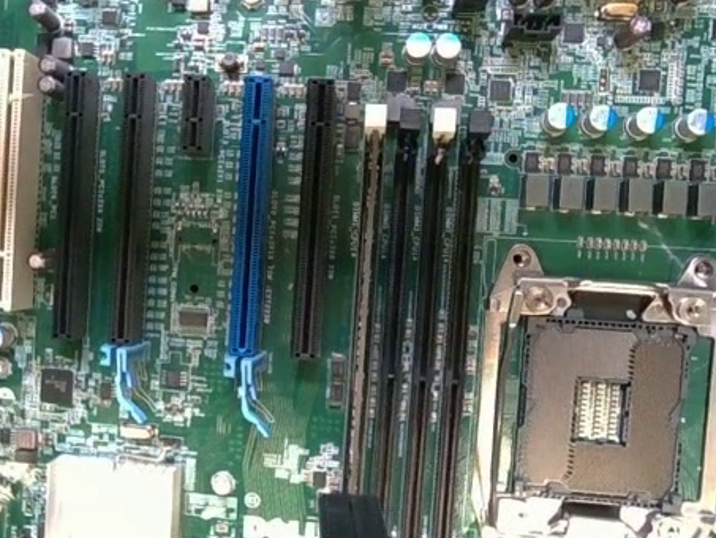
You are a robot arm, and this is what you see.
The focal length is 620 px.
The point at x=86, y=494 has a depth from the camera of 19.9 centimeters.
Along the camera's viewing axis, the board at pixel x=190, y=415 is 21.0 centimeters out.
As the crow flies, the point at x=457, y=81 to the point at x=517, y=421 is 11.3 centimeters.
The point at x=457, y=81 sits 20.8 centimeters from the camera.
